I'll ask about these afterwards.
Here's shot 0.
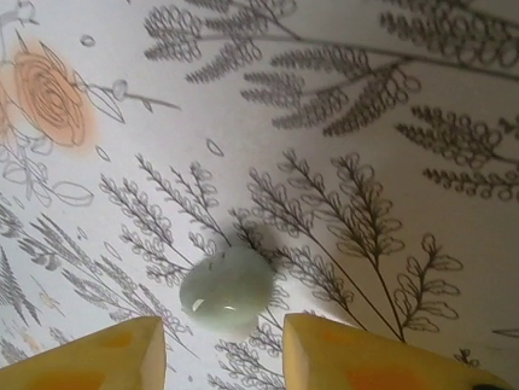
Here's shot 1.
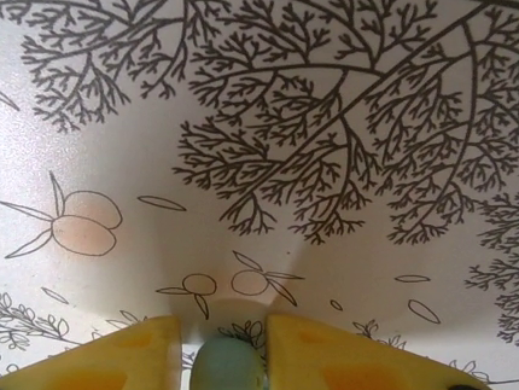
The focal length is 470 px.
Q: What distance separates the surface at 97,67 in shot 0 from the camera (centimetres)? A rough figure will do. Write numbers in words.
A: ten centimetres
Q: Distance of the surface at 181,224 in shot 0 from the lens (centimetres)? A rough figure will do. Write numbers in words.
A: eleven centimetres
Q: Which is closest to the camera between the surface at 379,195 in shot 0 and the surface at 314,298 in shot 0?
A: the surface at 379,195 in shot 0
